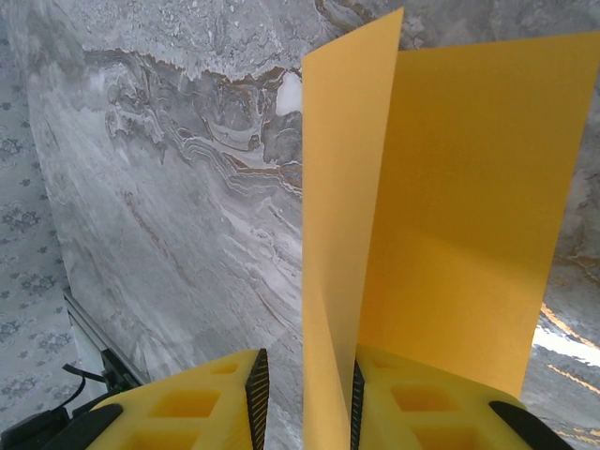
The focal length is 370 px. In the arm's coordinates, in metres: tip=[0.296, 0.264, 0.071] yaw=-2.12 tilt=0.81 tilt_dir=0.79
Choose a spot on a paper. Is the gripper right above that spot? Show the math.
Paper: pixel (441, 150)
Going straight down, the gripper lands at: (414, 293)
Gap right in the picture ≈ 0.006 m
Gap up in the picture ≈ 0.050 m
Picture right, in the arm's axes = (cos(yaw), sin(yaw)) = (cos(-2.12), sin(-2.12)) = (-0.522, -0.853)
Picture up, in the arm's axes = (-sin(yaw), cos(yaw)) = (0.853, -0.522)
Move = gap right · picture right + gap up · picture up = 0.006 · (-0.522, -0.853) + 0.050 · (0.853, -0.522) = (0.040, -0.031) m
Target = tip + move = (0.296, 0.264) + (0.040, -0.031) = (0.336, 0.233) m
Distance to move = √(0.040² + (-0.031)²) = 0.051 m
Lined up (within 0.02 m)? 0.051 ≥ 0.02, so no
